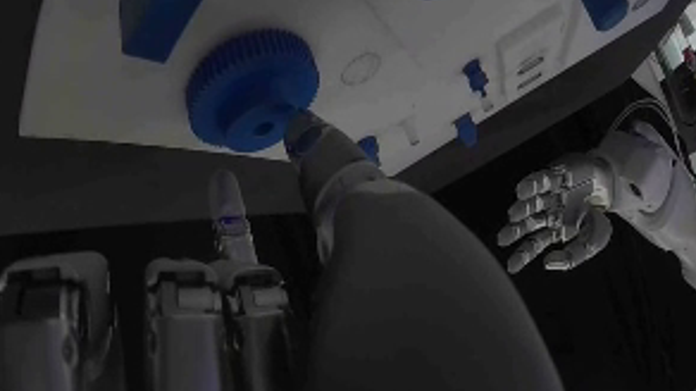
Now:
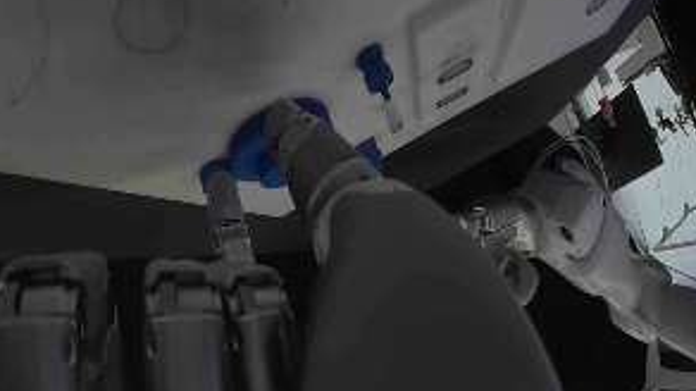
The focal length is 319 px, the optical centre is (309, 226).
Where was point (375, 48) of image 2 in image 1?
[475, 62]
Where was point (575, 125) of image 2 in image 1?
[660, 76]
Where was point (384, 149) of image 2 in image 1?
[476, 119]
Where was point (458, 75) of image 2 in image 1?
[533, 67]
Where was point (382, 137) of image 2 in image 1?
[476, 112]
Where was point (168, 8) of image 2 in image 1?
[368, 62]
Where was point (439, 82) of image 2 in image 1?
[519, 73]
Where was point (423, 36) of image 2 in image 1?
[507, 52]
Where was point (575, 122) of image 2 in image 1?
[660, 74]
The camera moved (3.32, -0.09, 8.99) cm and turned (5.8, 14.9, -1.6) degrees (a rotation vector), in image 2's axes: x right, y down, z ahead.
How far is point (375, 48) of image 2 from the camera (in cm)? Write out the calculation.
In image 1: (475, 62)
Lens distortion: too large to triangulate
Depth by eye ≈ 14.4 cm
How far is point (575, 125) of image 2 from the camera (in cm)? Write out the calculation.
In image 1: (660, 76)
Lens distortion: too large to triangulate
Depth by eye ≈ 129.2 cm
